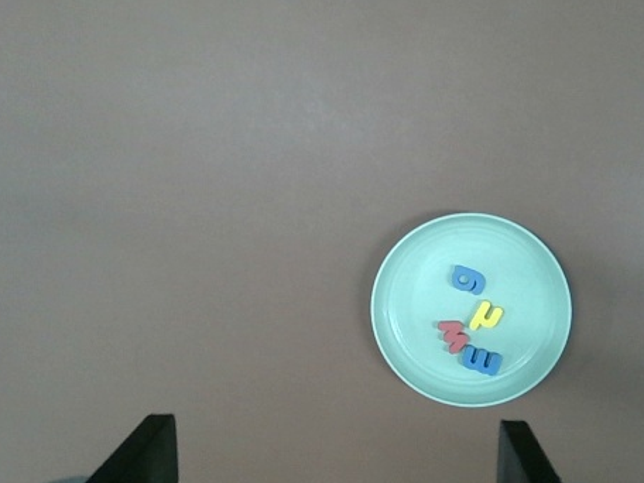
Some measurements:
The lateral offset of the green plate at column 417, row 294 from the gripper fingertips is 0.056 metres to the right.
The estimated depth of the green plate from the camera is 0.578 metres.
